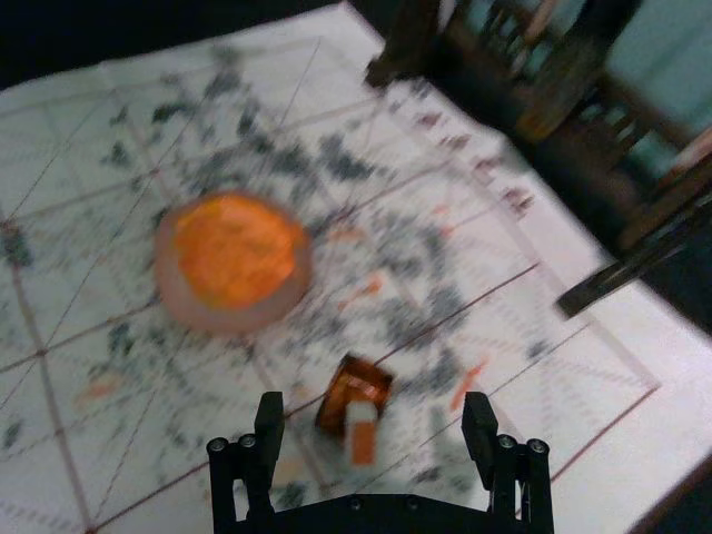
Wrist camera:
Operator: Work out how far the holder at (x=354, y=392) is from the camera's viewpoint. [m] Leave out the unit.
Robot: 0.193
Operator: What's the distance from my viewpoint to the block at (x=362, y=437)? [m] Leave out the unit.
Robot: 0.164
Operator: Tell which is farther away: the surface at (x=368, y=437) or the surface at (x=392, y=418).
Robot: surface at (x=392, y=418)
